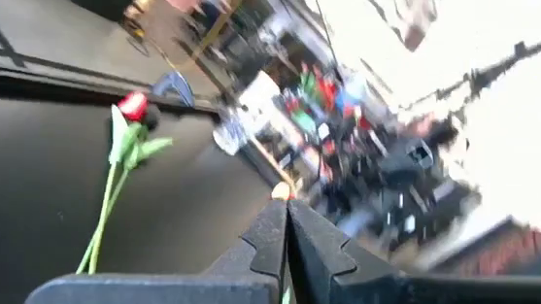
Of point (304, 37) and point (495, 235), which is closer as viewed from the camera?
point (495, 235)

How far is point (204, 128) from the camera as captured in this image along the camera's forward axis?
0.695m

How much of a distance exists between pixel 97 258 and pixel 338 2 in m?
5.144

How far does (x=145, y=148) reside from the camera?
1.392 ft

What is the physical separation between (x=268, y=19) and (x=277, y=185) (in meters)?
5.137

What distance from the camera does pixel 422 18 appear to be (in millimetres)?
4164

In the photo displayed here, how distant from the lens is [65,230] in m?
0.263

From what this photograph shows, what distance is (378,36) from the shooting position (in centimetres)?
444.0

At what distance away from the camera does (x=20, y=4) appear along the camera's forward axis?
226.2 cm

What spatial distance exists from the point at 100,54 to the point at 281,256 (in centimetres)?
314.7

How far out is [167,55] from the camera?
13.693 feet

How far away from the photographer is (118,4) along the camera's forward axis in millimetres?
3508

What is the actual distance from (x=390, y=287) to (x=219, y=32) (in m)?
6.122

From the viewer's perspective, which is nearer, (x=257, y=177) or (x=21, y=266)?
(x=21, y=266)

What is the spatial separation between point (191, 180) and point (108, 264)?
231 mm

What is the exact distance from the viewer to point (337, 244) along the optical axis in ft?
0.234

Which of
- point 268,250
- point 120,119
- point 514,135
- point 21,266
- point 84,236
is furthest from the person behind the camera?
point 514,135

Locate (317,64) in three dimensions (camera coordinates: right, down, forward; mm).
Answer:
(719, -1357, 4958)

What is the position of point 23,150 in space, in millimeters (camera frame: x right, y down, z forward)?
(-235, -2, 288)

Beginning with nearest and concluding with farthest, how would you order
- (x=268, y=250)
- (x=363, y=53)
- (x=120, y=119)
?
(x=268, y=250) → (x=120, y=119) → (x=363, y=53)

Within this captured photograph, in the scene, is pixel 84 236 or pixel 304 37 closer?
pixel 84 236

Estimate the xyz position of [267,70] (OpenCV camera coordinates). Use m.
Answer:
(-0.056, -1.366, 5.324)

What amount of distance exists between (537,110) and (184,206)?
420.6cm
